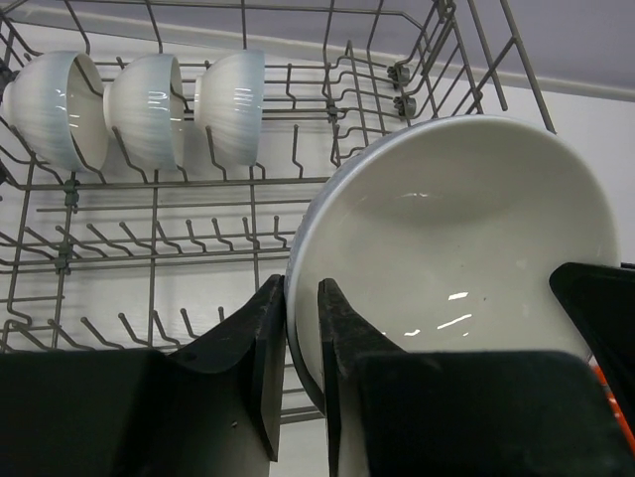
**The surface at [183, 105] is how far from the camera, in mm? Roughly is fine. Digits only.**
424

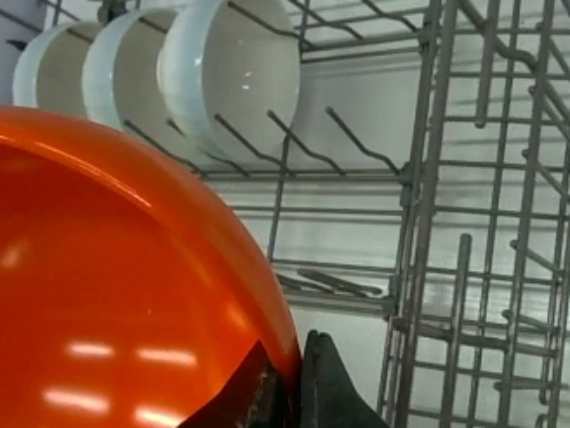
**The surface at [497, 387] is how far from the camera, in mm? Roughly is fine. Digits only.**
403

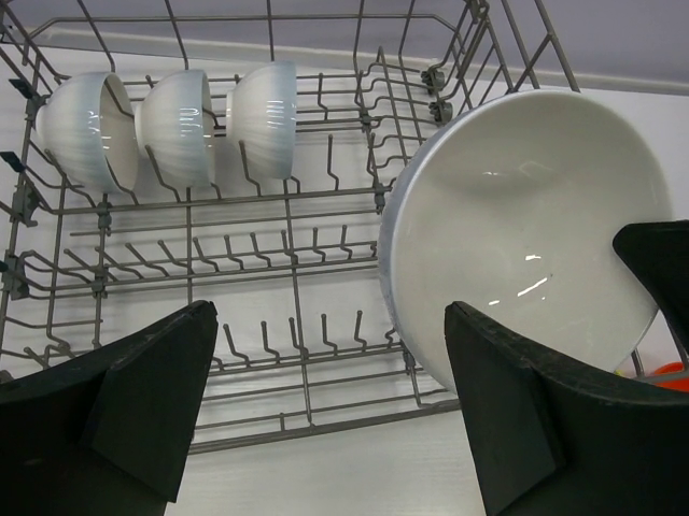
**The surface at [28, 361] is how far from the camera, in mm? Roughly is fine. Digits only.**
394

